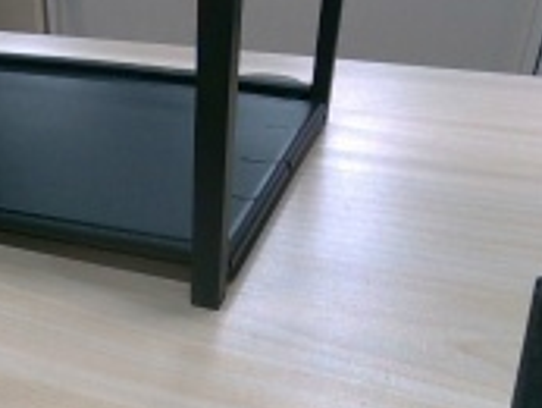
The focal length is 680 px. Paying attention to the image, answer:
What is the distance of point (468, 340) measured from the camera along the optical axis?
0.789 ft

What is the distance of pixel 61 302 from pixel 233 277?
0.064 m

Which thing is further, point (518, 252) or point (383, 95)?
point (383, 95)

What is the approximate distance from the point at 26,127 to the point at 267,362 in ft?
0.659

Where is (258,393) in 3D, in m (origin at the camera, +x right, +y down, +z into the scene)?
(-0.004, 0.056, 0.203)

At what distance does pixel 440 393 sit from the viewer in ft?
0.704

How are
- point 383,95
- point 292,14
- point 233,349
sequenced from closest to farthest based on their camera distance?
point 233,349 < point 383,95 < point 292,14

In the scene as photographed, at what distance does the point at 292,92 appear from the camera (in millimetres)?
392

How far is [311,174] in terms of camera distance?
346 mm

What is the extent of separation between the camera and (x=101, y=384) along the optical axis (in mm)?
197

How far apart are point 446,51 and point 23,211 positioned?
4.658 feet

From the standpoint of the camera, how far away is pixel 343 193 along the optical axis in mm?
332

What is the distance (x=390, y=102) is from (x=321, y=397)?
282 millimetres

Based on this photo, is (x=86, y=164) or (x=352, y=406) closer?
(x=352, y=406)

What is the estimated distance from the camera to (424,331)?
242 mm

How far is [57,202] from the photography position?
0.276 meters

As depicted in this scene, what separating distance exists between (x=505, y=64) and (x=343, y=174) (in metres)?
1.314

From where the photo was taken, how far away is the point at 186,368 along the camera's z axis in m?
0.208

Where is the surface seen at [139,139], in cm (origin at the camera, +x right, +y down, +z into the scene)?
(-6.5, -3.2, 33.4)

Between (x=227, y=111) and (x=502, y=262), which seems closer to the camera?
(x=227, y=111)

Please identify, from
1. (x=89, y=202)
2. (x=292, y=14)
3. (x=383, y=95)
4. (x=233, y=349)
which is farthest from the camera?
(x=292, y=14)

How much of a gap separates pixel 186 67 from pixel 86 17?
1.355 meters

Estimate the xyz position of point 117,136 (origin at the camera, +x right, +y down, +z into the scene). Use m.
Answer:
(-0.077, -0.034, 0.336)
